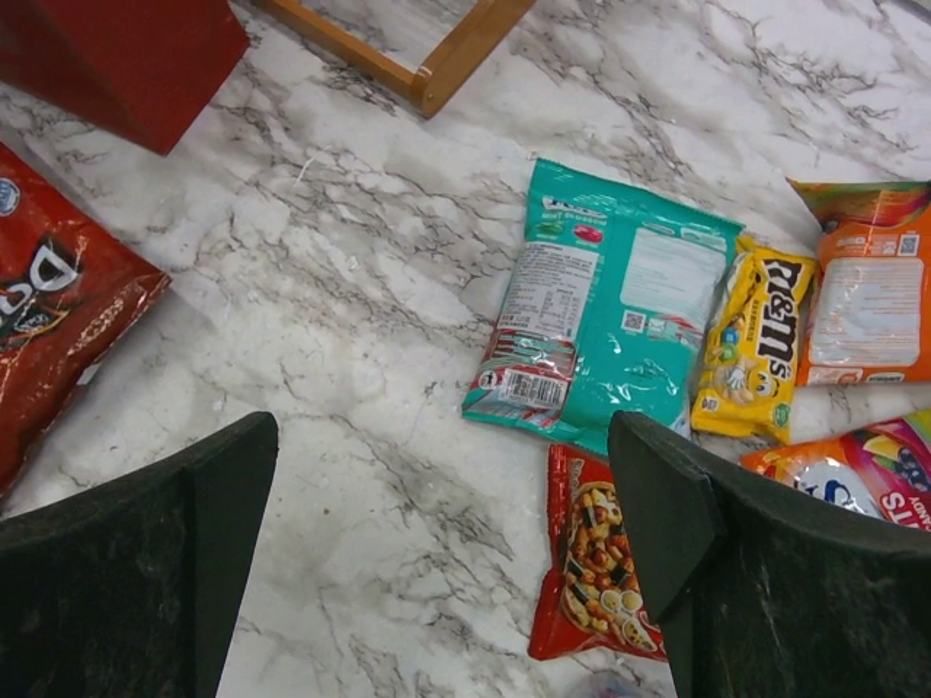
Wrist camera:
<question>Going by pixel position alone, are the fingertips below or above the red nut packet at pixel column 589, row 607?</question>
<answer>In the picture, the fingertips are above the red nut packet at pixel column 589, row 607.</answer>
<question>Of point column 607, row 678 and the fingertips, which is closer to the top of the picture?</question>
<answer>The fingertips are closer to the top edge than point column 607, row 678.</answer>
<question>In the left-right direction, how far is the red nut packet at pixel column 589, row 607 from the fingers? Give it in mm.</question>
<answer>68 mm right or so.</answer>
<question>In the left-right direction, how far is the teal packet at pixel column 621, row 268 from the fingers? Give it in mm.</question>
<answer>101 mm right or so.</answer>
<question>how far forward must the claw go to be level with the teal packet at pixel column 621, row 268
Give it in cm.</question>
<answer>The teal packet at pixel column 621, row 268 is 17.2 cm ahead.</answer>
